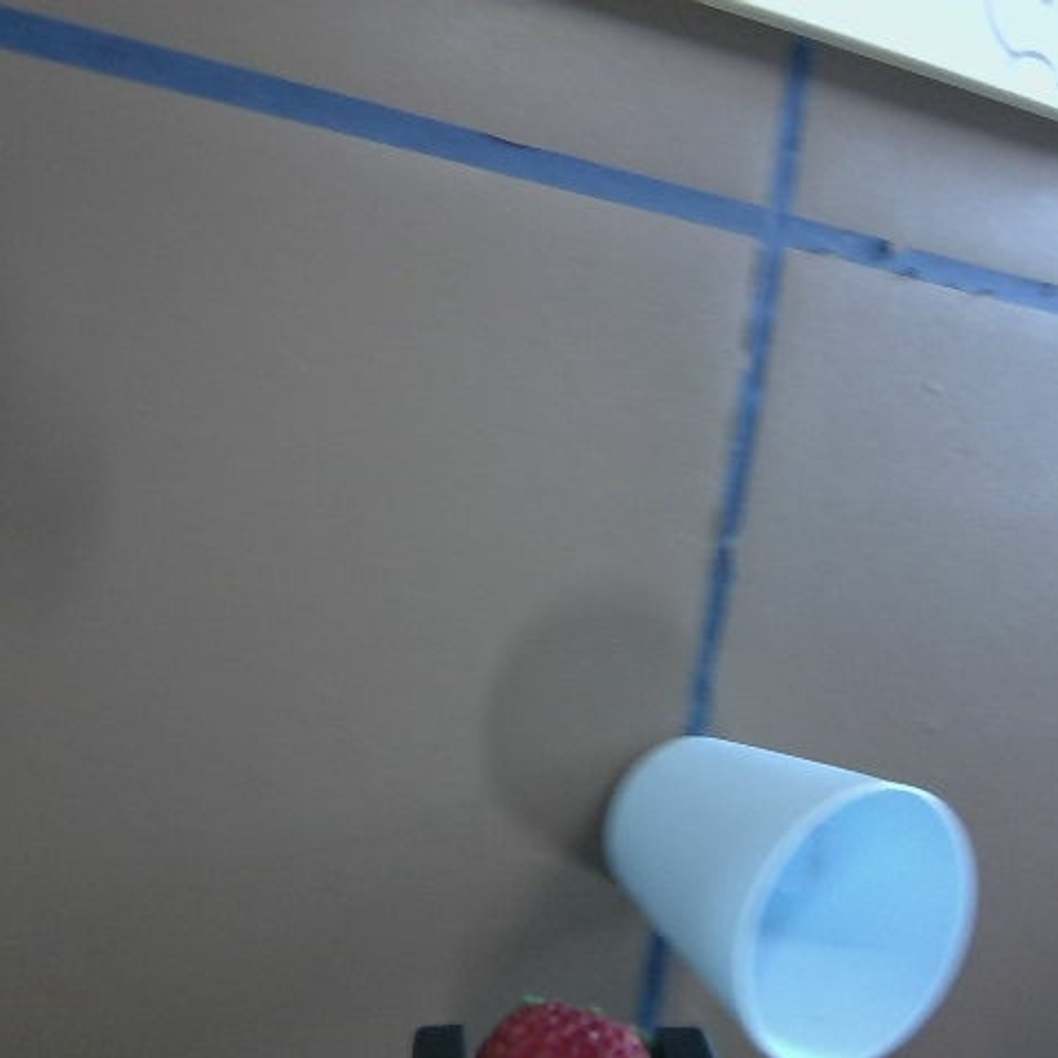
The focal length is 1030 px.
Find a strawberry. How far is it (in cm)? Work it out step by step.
Position in the image: (544, 1028)
Edges: (495, 1030), (632, 1030)
Size in the image = 632 - 495 = 137 px
Real size ≈ 2.0 cm
Depth = focal length · real size / size in the image = 1030 · 2.0 / 137 = 15.0 cm
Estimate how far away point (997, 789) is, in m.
0.403
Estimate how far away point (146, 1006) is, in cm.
27.5
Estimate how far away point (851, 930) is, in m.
0.305
